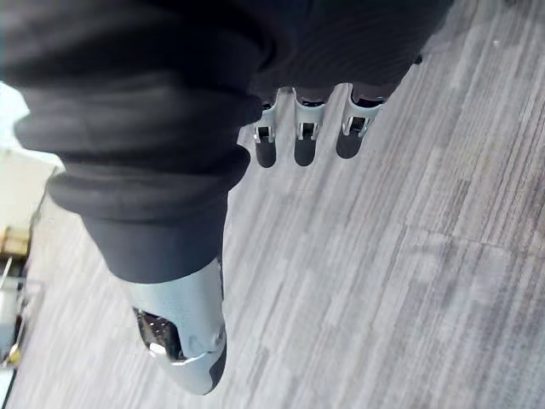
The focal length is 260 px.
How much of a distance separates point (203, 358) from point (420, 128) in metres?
0.70

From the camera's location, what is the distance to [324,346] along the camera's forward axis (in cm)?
61.1

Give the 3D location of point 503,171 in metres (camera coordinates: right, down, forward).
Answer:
(0.448, -0.080, 0.480)

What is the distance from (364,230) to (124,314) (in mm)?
1355

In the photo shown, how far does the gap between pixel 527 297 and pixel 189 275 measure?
0.58 metres

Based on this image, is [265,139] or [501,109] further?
[501,109]

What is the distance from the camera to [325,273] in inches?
26.13

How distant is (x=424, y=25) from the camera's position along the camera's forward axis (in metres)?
0.07

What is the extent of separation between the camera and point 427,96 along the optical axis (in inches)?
24.46

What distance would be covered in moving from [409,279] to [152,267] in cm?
58.8

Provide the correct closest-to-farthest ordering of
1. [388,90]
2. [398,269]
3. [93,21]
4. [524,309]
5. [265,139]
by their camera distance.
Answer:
[93,21], [388,90], [265,139], [524,309], [398,269]

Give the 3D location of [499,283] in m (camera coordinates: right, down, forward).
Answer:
(0.404, 0.119, 0.440)

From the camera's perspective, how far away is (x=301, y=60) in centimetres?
7.8

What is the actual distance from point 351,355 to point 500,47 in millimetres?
741

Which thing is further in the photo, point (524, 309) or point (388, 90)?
point (524, 309)

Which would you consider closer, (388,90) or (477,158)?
(388,90)

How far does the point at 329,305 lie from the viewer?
633 mm

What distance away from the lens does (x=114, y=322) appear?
1446 millimetres

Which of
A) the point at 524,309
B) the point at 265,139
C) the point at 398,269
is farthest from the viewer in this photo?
the point at 398,269

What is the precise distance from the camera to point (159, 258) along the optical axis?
61mm

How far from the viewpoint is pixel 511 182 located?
467 mm

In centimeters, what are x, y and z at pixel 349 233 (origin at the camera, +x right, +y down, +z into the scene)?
(21.3, 5.0, 65.3)

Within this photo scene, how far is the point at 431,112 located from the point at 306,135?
588 mm
